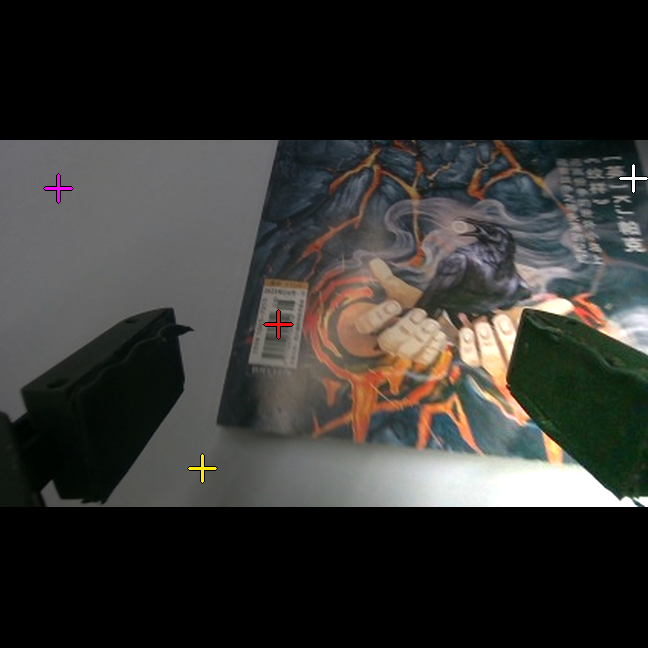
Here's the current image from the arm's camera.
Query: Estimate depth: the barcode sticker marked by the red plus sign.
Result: Maybe 14.5 centimeters.
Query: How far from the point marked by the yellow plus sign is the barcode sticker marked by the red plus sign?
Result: ~6.4 centimeters
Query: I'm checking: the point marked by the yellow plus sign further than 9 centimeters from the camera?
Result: yes
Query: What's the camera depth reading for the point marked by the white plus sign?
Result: Somewhere near 16.3 centimeters.
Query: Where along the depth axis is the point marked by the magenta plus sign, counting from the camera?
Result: About 18.5 centimeters from the camera.
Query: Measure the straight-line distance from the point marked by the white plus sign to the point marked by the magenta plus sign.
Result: Looks like 30.2 centimeters.
